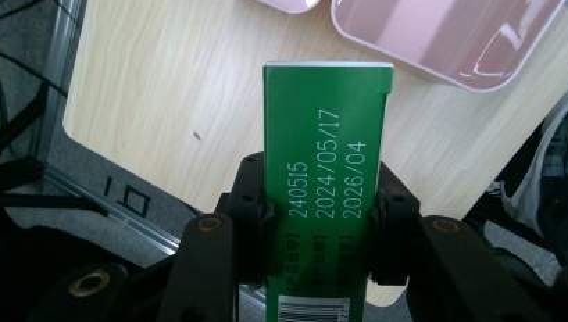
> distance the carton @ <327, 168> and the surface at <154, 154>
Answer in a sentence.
The vector from the carton @ <327, 168> to the surface at <154, 154> has a length of 44.6 centimeters.
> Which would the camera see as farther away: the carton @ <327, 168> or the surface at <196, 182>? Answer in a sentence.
Out of the carton @ <327, 168> and the surface at <196, 182>, the one further from the camera is the surface at <196, 182>.
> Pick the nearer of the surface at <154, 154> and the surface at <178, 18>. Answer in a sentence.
Looking at the surface at <154, 154> and the surface at <178, 18>, what sits nearer the lens is the surface at <178, 18>.
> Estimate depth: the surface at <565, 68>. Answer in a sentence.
The camera is separated from the surface at <565, 68> by 33.7 centimeters.
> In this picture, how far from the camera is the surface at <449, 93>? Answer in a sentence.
The camera is separated from the surface at <449, 93> by 36.5 centimeters.
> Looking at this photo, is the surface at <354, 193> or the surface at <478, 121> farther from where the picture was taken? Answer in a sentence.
As for the surface at <354, 193> and the surface at <478, 121>, the farther away is the surface at <478, 121>.
